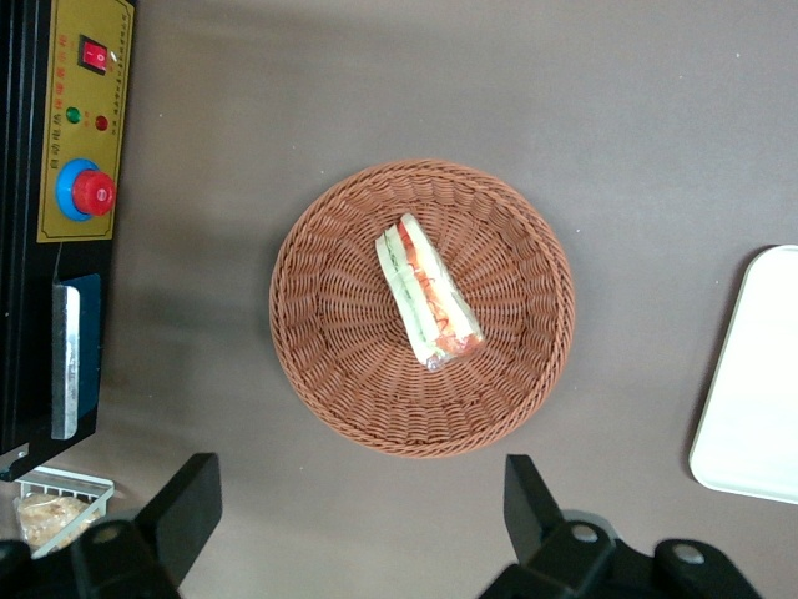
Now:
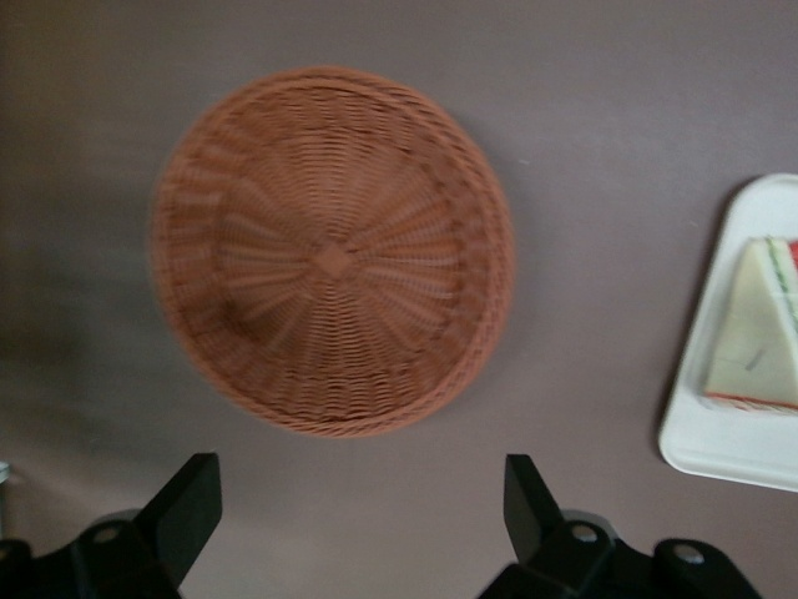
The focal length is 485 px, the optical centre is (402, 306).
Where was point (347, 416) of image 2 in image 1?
[429, 439]
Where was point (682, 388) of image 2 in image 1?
[708, 419]
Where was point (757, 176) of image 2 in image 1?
[769, 246]
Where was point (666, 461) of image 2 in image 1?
[695, 479]
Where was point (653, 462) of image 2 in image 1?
[685, 481]
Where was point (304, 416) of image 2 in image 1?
[393, 439]
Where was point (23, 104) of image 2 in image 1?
[161, 177]
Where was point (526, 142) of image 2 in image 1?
[580, 215]
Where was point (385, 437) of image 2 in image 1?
[453, 459]
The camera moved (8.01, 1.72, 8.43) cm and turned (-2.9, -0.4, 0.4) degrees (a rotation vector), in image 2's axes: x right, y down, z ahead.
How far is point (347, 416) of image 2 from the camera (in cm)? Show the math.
In image 1: (429, 439)
Lens distortion: small
Corrected for the turn = (429, 439) rotated by (2.9, 0.4, -0.4) degrees = (433, 413)
Parallax in x = 433 - 347 = 86 px
Pixels from centre = 433 - 402 = 31 px
Depth = (focal length · move right - pixels from centre · move ahead) / parallax = (485 · 8.01 - 31 · 8.43) / 86 = (3884.85 - 261.33) / 86 = 3623.52 / 86 = 42.1 cm
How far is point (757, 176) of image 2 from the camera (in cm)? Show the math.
In image 1: (769, 246)
Lens distortion: small
Corrected for the turn = (769, 246) rotated by (2.9, 0.4, -0.4) degrees = (777, 218)
Parallax in y = 218 - 176 = 42 px
Pixels from centre = 218 - 306 = -88 px
Depth = (focal length · move down - pixels from centre · move ahead) / parallax = (485 · 1.72 - (-88) · 8.43) / 42 = (834.2 - (-741.84)) / 42 = 1576.04 / 42 = 37.5 cm
